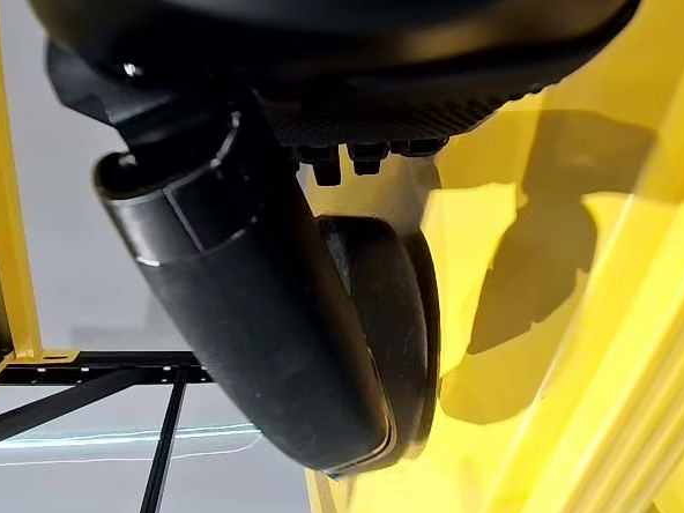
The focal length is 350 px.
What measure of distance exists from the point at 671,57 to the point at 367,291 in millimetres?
105

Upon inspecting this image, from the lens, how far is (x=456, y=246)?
128mm

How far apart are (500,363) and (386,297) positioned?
4.9 centimetres

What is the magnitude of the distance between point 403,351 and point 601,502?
2.79 inches

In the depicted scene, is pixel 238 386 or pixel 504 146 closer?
pixel 238 386

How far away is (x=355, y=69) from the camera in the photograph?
1.80 inches

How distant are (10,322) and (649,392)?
65.2 centimetres

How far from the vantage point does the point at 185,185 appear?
0.05 meters

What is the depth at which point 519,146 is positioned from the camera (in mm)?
102

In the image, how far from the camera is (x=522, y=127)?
0.10m

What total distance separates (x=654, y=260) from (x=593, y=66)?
46mm

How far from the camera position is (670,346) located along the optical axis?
0.221 ft

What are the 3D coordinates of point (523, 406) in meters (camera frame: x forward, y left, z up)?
(0.097, -0.051, -0.042)

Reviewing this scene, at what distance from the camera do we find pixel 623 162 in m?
0.07

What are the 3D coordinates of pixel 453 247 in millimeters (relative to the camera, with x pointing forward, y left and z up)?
(131, -42, 3)

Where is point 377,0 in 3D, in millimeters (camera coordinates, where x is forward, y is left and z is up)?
(39, -4, 28)

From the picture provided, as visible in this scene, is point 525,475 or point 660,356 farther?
point 525,475

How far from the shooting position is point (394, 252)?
14.5 cm

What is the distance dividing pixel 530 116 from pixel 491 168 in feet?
0.06

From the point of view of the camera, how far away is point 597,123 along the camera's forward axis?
8.0 centimetres
